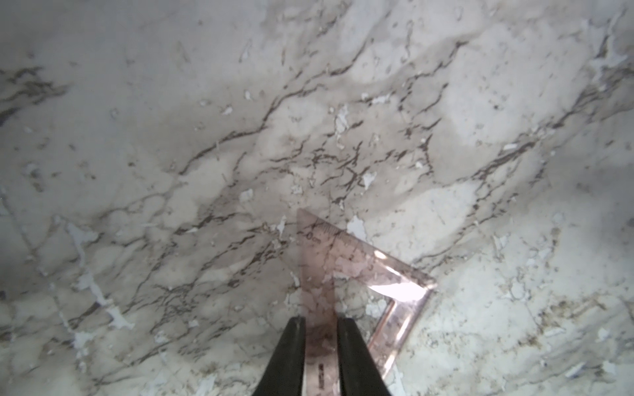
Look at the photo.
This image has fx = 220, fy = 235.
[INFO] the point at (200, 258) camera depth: 8.8cm
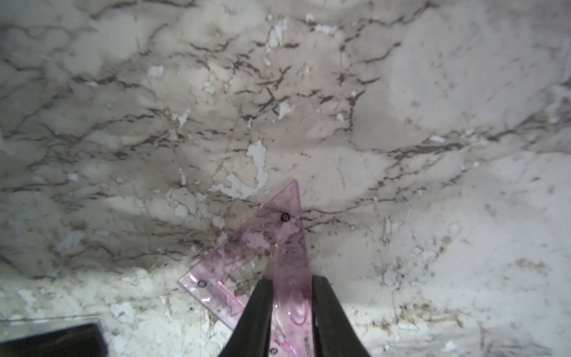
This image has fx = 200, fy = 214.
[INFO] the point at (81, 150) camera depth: 8.1cm
